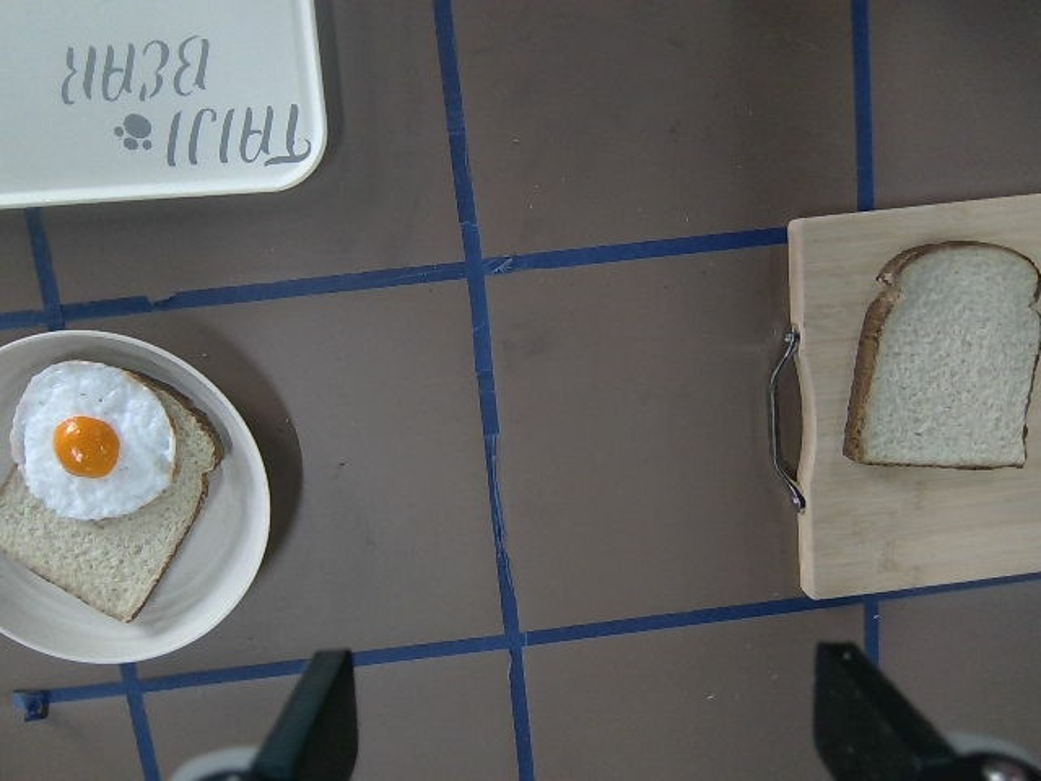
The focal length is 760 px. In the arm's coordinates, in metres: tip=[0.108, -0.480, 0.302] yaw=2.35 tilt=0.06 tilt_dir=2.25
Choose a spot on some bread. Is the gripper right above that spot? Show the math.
Bread: pixel (952, 326)
Spot straight below the gripper: (516, 427)
Gap right in the picture ~ 0.256 m
Gap up in the picture ~ 0.055 m
Picture right, in the arm's axes = (cos(yaw), sin(yaw)) = (cos(2.35), sin(2.35)) = (-0.703, 0.711)
Picture up, in the arm's axes = (-sin(yaw), cos(yaw)) = (-0.711, -0.703)
Move = gap right * picture right + gap up * picture up = 0.256 * (-0.703, 0.711) + 0.055 * (-0.711, -0.703) = (-0.219, 0.143) m
Target = tip + move = (0.108, -0.480) + (-0.219, 0.143) = (-0.111, -0.337) m
Distance to move = sqrt((-0.219)**2 + 0.143**2) = 0.262 m
Lined up (within 0.02 m)? 0.262 >= 0.02, so no
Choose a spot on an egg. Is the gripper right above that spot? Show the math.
Egg: pixel (91, 431)
Spot straight below the gripper: (516, 427)
Gap right in the picture ~ -0.238 m
Gap up in the picture ~ 0.011 m
Picture right, in the arm's axes = (cos(yaw), sin(yaw)) = (cos(2.35), sin(2.35)) = (-0.703, 0.711)
Picture up, in the arm's axes = (-sin(yaw), cos(yaw)) = (-0.711, -0.703)
Move = gap right * picture right + gap up * picture up = -0.238 * (-0.703, 0.711) + 0.011 * (-0.711, -0.703) = (0.159, -0.177) m
Target = tip + move = (0.108, -0.480) + (0.159, -0.177) = (0.267, -0.657) m
Distance to move = sqrt(0.159**2 + (-0.177)**2) = 0.238 m
Lined up (within 0.02 m)? 0.238 >= 0.02, so no
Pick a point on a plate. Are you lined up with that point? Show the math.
Plate: pixel (215, 565)
Spot straight below the gripper: (516, 427)
Gap right in the picture ~ -0.187 m
Gap up in the picture ~ -0.078 m
Picture right, in the arm's axes = (cos(yaw), sin(yaw)) = (cos(2.35), sin(2.35)) = (-0.703, 0.711)
Picture up, in the arm's axes = (-sin(yaw), cos(yaw)) = (-0.711, -0.703)
Move = gap right * picture right + gap up * picture up = -0.187 * (-0.703, 0.711) + (-0.078) * (-0.711, -0.703) = (0.187, -0.078) m
Target = tip + move = (0.108, -0.480) + (0.187, -0.078) = (0.295, -0.558) m
Distance to move = sqrt(0.187**2 + (-0.078)**2) = 0.203 m
Lined up (within 0.02 m)? 0.203 >= 0.02, so no
